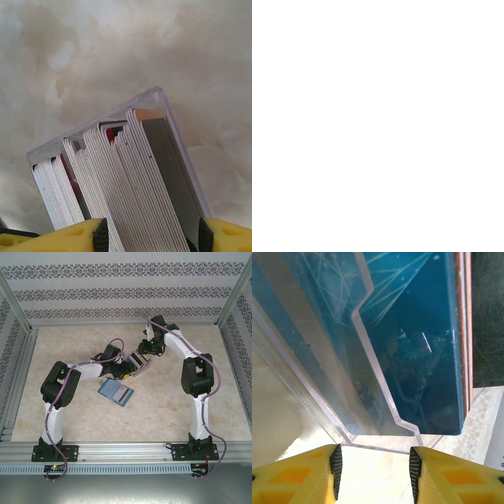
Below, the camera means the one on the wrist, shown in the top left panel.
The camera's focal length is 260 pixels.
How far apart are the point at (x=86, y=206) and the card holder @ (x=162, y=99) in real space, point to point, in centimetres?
7.9 centimetres.
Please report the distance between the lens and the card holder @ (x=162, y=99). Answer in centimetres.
16.2 centimetres.
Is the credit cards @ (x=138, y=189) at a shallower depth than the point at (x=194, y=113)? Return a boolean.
True
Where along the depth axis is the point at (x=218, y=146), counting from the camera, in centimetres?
15.2 centimetres.
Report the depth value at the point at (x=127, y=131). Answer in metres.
0.101 metres.
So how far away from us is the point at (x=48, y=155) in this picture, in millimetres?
138 millimetres.
